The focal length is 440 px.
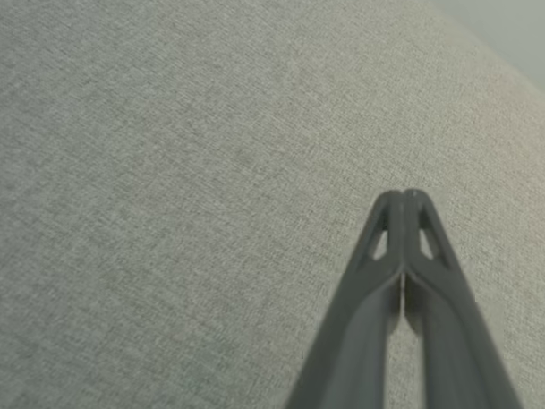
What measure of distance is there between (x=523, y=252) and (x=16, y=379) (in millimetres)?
231

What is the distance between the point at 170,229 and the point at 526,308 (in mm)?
178

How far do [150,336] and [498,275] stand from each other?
166 millimetres

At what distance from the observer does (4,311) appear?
149 millimetres

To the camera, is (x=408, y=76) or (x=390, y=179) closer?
(x=390, y=179)

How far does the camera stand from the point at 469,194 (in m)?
0.236

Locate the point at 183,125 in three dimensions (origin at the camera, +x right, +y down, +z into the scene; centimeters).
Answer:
(-3.6, -3.4, 19.8)

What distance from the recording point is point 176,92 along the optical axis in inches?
8.11

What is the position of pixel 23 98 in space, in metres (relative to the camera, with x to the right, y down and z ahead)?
(-0.090, -0.040, 0.183)

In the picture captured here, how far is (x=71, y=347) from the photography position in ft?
0.491

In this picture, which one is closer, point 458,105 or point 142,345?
point 142,345

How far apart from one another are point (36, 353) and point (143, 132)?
0.283 ft

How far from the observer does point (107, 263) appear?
0.162 metres

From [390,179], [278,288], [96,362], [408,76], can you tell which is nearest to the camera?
[96,362]

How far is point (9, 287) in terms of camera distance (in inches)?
6.00

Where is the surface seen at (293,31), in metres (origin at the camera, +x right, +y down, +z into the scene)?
(0.012, -0.105, 0.260)

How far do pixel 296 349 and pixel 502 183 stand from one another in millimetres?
178

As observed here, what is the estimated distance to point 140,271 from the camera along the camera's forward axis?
0.164m

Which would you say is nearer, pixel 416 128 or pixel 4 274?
pixel 4 274

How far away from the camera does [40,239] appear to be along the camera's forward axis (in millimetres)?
160

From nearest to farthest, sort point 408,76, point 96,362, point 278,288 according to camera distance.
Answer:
1. point 96,362
2. point 278,288
3. point 408,76

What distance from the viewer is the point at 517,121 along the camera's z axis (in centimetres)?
31.2

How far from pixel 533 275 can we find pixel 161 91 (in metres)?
0.214
